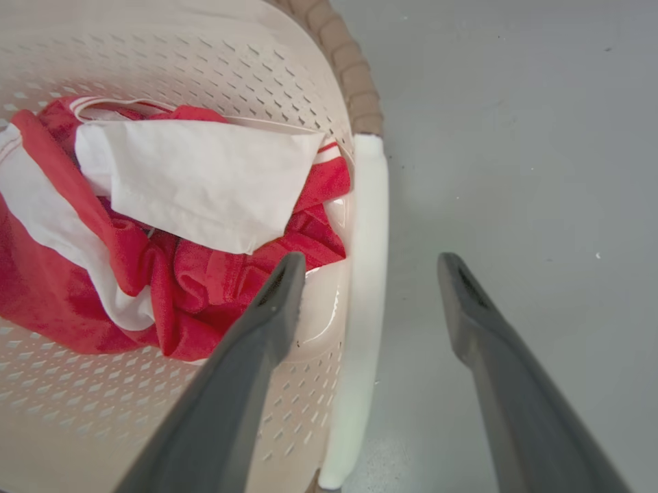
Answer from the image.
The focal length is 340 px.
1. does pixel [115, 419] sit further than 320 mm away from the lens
no
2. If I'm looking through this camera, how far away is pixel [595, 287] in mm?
about 234 mm
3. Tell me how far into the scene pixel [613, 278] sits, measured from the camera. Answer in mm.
about 231 mm
